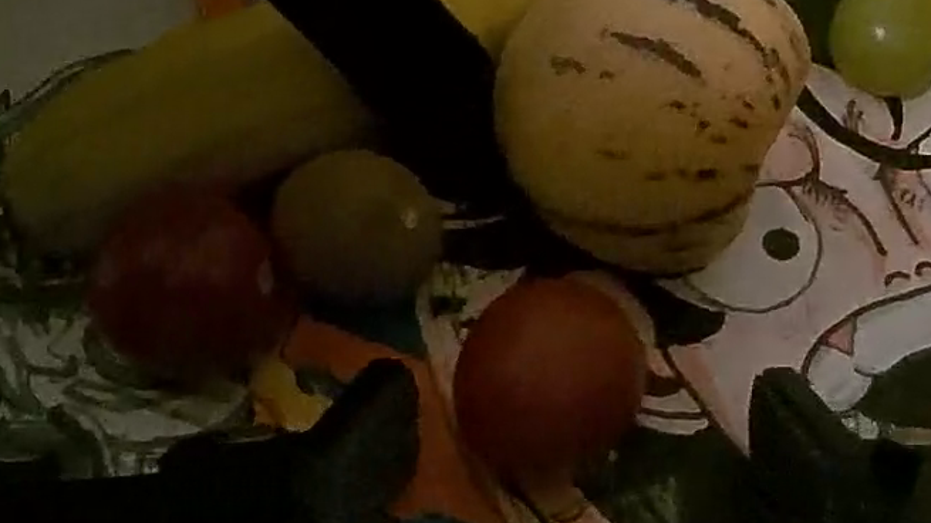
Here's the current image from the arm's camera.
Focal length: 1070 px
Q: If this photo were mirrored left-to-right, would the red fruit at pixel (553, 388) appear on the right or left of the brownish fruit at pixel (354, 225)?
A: Left.
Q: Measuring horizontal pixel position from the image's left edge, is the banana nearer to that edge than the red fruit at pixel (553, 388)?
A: Yes.
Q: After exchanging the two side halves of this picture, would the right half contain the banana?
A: Yes.
